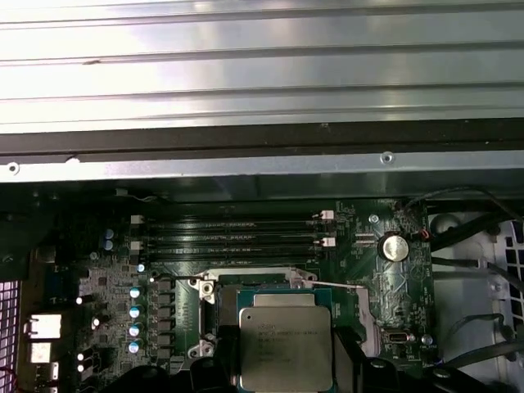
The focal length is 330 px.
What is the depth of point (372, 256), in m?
0.258
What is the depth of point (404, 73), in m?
0.297
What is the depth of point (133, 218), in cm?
25.0
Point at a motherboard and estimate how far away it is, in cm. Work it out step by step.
Pixel: (157, 274)
Endpoints: (55, 299), (432, 279)
Span in the image = sqrt((432 - 55)^2 + (299 - 279)^2) = 378 px
Actual span: about 30.1 cm
Distance = focal length * actual span / span in the image = 330 * 30.1 / 378 = 26.3 cm
